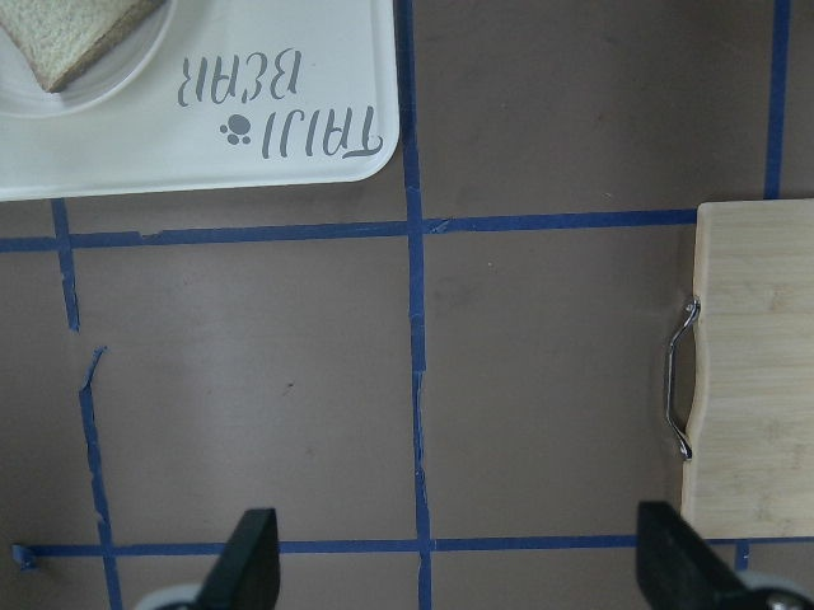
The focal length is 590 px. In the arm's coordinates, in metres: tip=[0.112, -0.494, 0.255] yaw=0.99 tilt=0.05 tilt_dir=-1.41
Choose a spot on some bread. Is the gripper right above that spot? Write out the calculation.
Bread: pixel (60, 34)
Spot straight below the gripper: (442, 340)
Gap right in the image ≈ -0.243 m
Gap up in the image ≈ 0.206 m
Image right, in the arm's axes = (cos(yaw), sin(yaw)) = (cos(0.99), sin(0.99)) = (0.549, 0.836)
Image up, in the arm's axes = (-sin(yaw), cos(yaw)) = (-0.836, 0.549)
Move = gap right · image right + gap up · image up = -0.243 · (0.549, 0.836) + 0.206 · (-0.836, 0.549) = (-0.306, -0.090) m
New position = tip + move = (0.112, -0.494) + (-0.306, -0.090) = (-0.194, -0.584) m
Length of the move = √((-0.306)² + (-0.090)²) = 0.319 m
Lined up (within 0.02 m)? 0.319 ≥ 0.02, so no
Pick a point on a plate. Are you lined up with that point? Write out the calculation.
Plate: pixel (120, 66)
Spot straight below the gripper: (442, 340)
Gap right in the image ≈ -0.211 m
Gap up in the image ≈ 0.188 m
Image right, in the arm's axes = (cos(yaw), sin(yaw)) = (cos(0.99), sin(0.99)) = (0.549, 0.836)
Image up, in the arm's axes = (-sin(yaw), cos(yaw)) = (-0.836, 0.549)
Move = gap right · image right + gap up · image up = -0.211 · (0.549, 0.836) + 0.188 · (-0.836, 0.549) = (-0.273, -0.073) m
New position = tip + move = (0.112, -0.494) + (-0.273, -0.073) = (-0.161, -0.567) m
Length of the move = √((-0.273)² + (-0.073)²) = 0.283 m
Lined up (within 0.02 m)? 0.283 ≥ 0.02, so no
